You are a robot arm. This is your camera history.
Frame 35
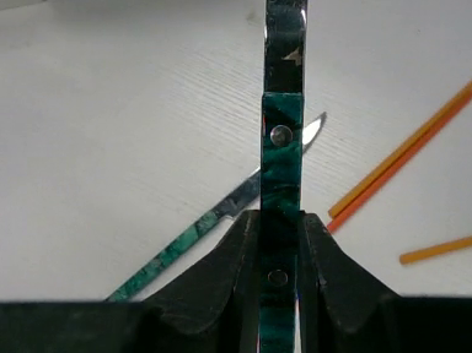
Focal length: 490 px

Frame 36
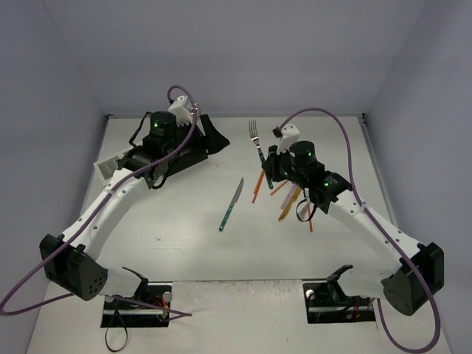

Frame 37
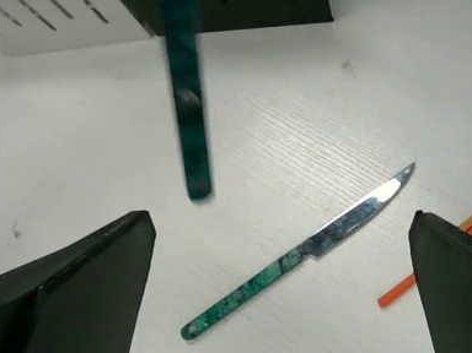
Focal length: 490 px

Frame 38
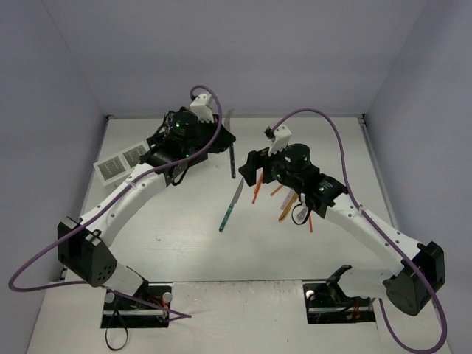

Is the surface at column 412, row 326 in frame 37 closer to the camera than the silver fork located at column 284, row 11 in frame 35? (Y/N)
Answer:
N.
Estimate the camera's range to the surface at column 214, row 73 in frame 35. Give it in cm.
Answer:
42 cm.
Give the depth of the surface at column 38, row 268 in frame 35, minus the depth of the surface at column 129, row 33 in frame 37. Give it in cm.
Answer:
-9 cm.
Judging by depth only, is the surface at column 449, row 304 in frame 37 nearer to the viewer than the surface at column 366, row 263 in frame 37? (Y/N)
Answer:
Y.
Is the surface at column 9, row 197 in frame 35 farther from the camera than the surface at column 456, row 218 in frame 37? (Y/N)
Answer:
Y.
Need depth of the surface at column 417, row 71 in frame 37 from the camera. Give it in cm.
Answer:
41 cm.
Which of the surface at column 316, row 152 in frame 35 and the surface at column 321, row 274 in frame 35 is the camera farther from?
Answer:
The surface at column 316, row 152 in frame 35.
